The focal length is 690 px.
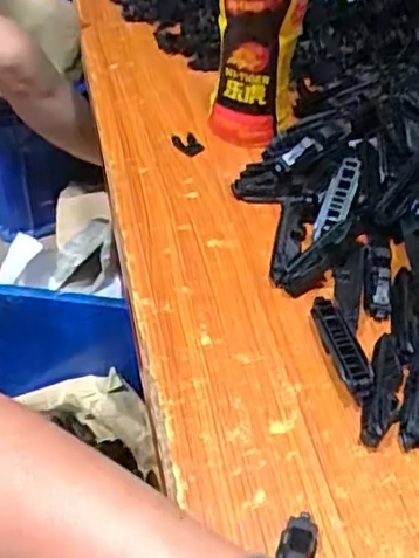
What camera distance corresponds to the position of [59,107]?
1017 mm

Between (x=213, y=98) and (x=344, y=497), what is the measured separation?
363 millimetres

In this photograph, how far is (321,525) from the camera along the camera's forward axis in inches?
14.85

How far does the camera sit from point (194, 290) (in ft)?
1.62

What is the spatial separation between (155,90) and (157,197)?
0.17 metres

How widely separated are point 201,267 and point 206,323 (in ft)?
0.17

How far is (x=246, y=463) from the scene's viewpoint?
15.81 inches

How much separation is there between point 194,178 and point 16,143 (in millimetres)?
774

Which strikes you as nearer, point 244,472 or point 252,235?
point 244,472

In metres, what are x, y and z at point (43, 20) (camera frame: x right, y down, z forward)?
(-0.299, -0.467, 1.256)

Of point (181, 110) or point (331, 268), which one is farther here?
point (181, 110)

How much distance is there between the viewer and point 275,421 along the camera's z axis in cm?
42.2

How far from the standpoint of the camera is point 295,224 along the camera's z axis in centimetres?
52.8

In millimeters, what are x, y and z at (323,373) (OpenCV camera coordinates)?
(74, 61, 449)

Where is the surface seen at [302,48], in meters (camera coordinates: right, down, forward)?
(0.092, -0.227, 0.678)

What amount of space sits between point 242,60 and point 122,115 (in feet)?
0.46

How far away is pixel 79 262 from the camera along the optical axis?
1.12 meters

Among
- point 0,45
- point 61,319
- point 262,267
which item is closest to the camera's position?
point 262,267

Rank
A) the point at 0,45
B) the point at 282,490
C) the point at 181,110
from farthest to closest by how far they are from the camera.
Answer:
the point at 0,45 → the point at 181,110 → the point at 282,490

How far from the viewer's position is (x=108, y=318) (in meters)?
0.90

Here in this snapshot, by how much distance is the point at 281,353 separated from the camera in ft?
1.50

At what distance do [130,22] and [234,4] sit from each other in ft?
0.78

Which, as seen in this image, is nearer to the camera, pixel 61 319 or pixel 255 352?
pixel 255 352
